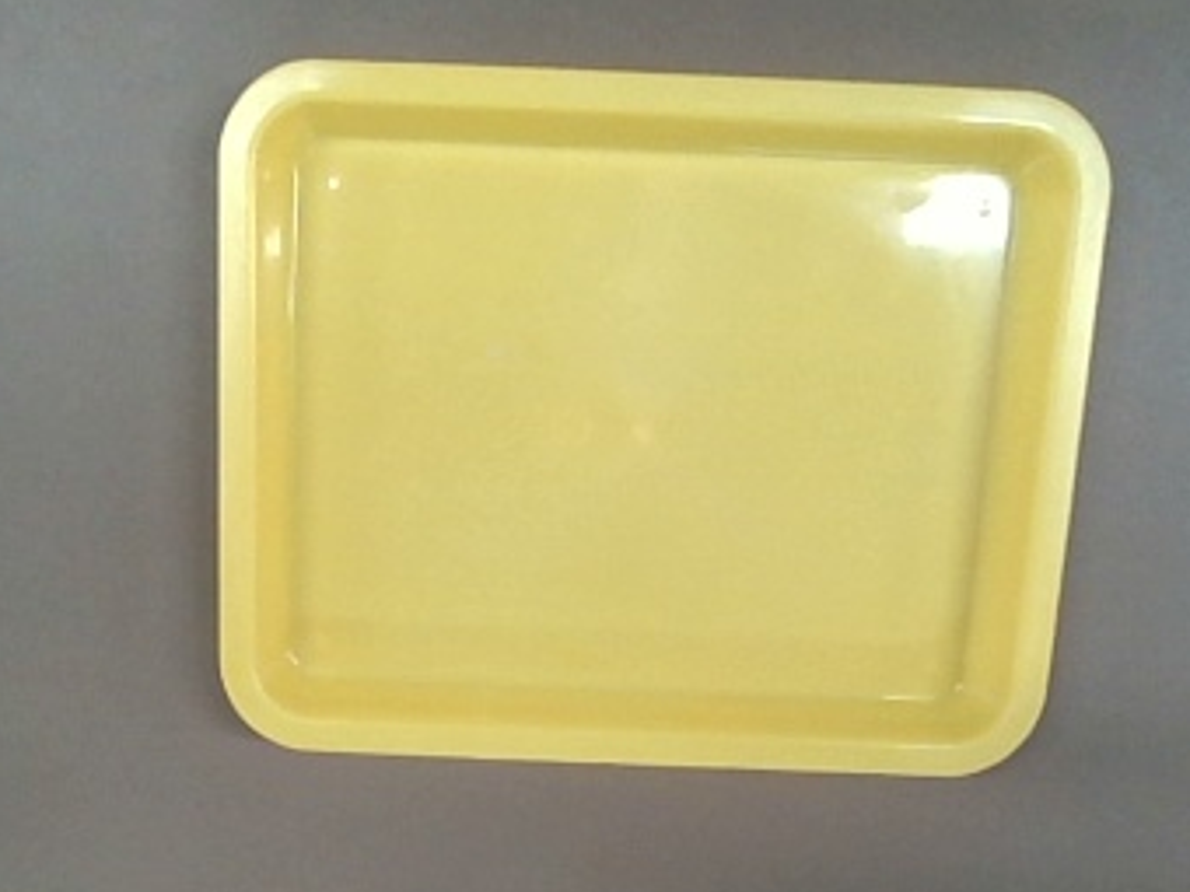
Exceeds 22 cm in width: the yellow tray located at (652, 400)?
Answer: Yes
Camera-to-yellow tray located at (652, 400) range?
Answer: ~54.6 cm
